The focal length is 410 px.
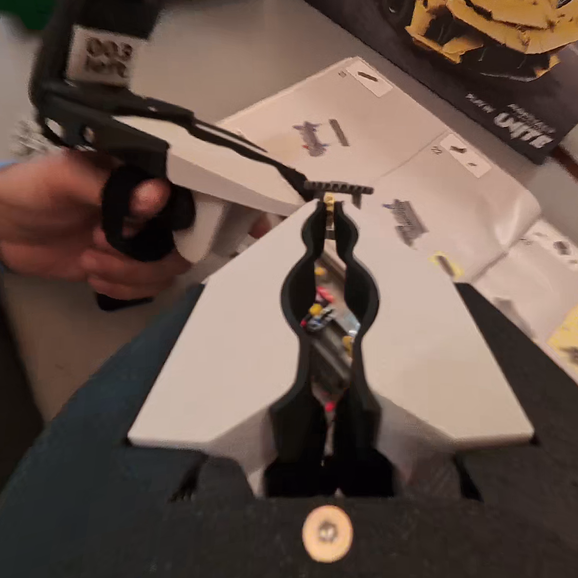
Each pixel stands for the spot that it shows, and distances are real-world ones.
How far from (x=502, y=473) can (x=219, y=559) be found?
3.9 centimetres

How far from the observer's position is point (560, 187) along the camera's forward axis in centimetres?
38.2

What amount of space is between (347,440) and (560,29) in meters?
0.360

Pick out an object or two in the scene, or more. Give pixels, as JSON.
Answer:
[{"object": "small tan pin", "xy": [329, 201]}]

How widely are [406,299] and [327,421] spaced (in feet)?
0.733

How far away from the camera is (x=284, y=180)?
17.0 centimetres

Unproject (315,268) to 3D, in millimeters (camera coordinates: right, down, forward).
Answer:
(24, -18, 336)

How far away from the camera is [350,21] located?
0.435 m

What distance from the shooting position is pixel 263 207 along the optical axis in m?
0.169

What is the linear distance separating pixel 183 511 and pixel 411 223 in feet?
1.064

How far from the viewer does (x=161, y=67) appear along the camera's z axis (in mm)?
410

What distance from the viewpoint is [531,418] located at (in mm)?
65

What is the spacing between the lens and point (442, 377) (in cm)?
7.3

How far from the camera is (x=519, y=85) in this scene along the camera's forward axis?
0.349 meters

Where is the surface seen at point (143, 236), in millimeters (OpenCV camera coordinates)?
(-69, -27, 209)
